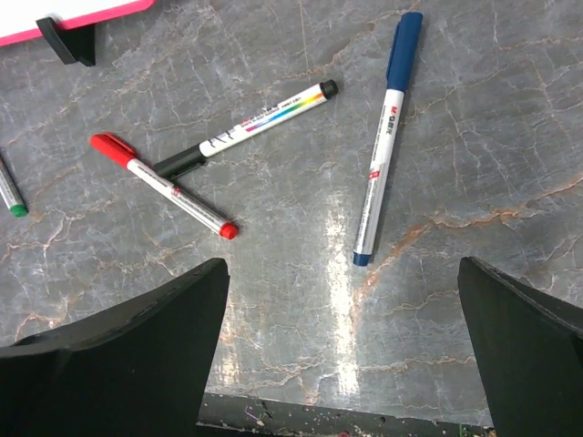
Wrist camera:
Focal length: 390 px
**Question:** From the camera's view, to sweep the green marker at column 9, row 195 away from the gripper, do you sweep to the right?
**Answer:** no

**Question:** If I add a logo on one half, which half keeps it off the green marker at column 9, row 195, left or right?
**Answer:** right

